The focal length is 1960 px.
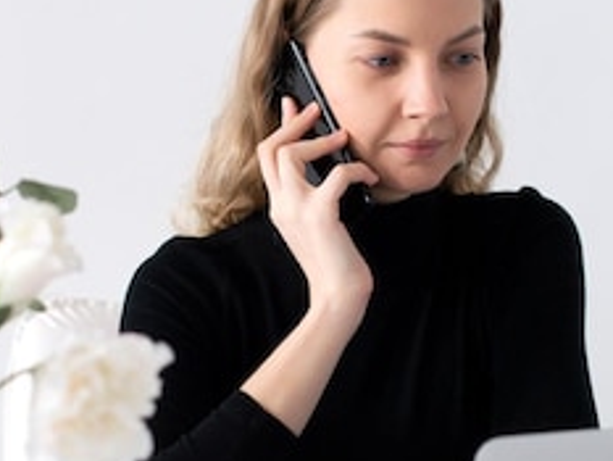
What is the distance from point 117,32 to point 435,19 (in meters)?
1.14

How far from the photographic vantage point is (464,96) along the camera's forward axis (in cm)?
216

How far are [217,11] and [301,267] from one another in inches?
42.8

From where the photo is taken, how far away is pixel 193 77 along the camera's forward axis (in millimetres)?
3236

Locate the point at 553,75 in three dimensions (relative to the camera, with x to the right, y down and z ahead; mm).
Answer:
(433, -272, 3452)

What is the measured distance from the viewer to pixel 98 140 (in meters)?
3.21

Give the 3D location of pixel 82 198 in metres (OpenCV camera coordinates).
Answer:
(-0.36, -0.05, 3.20)

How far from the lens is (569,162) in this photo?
3.47 meters

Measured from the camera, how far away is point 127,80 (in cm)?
321

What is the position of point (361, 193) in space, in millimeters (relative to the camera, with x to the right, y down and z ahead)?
(64, -42, 2265)

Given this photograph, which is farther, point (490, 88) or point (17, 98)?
point (17, 98)

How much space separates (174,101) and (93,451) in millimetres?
2115

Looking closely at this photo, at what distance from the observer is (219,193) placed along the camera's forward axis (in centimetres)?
235

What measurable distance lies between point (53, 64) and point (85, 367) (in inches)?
81.8

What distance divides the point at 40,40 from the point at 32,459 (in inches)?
82.5

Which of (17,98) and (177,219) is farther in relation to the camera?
(17,98)

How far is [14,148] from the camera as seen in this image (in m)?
3.17

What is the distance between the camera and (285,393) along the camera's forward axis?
6.32ft

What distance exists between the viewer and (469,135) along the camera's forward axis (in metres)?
2.36

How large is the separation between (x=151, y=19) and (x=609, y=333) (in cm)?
101
